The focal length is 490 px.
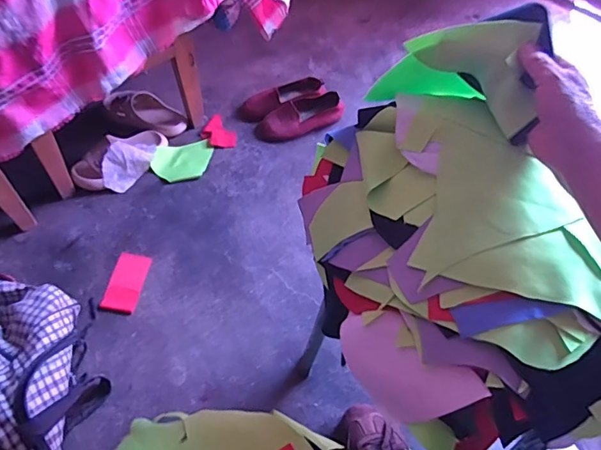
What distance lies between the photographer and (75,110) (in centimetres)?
78.1

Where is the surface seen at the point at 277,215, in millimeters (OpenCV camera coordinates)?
(-50, -20, 1037)

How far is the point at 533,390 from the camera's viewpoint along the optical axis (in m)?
0.407

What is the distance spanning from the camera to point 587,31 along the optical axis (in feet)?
5.189

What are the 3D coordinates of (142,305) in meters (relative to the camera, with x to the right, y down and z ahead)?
(-0.293, 0.149, 0.901)

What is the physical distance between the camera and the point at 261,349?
2.861ft

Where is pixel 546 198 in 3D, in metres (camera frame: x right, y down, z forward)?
(0.224, -0.024, 0.442)

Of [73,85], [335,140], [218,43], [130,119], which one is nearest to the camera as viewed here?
[335,140]

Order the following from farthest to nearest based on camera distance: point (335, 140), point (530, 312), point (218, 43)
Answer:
point (218, 43), point (335, 140), point (530, 312)

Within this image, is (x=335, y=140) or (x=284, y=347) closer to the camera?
(x=335, y=140)

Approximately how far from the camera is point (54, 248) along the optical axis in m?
0.955

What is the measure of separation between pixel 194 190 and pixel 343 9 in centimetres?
85.6

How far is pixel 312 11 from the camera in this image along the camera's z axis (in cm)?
141.8

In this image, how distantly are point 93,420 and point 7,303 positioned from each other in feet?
0.830

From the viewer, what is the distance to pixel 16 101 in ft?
2.333

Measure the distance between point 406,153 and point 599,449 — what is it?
0.662 metres

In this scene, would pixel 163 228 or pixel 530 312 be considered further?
pixel 163 228

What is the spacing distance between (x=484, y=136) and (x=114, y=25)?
0.577 m

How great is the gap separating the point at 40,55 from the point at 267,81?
65.3 centimetres

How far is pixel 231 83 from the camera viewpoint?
49.93 inches

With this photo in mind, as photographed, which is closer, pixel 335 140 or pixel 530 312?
pixel 530 312

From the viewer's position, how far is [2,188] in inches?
34.91

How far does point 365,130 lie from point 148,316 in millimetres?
573
